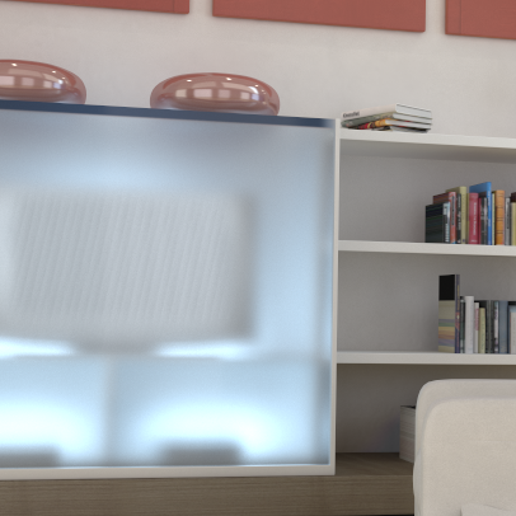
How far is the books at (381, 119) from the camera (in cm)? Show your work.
Opposite edges: (342, 118), (431, 121)
Real size: about 39.2 cm
Size in pixels = sqrt((431 - 342)^2 + (121 - 118)^2) = 89 px
Focal length: about 1130 px
Depth = focal length * real size / size in pixels = 1130 * 39.2 / 89 = 497.7 cm
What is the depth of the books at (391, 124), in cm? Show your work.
Opposite edges: (343, 124), (430, 127)
Real size: about 38.6 cm
Size in pixels = sqrt((430 - 343)^2 + (127 - 124)^2) = 87 px
Depth = focal length * real size / size in pixels = 1130 * 38.6 / 87 = 501.4 cm
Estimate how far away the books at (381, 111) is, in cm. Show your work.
Opposite edges: (343, 113), (430, 112)
Real size: about 38.6 cm
Size in pixels = sqrt((430 - 343)^2 + (113 - 112)^2) = 87 px
Depth = focal length * real size / size in pixels = 1130 * 38.6 / 87 = 501.4 cm
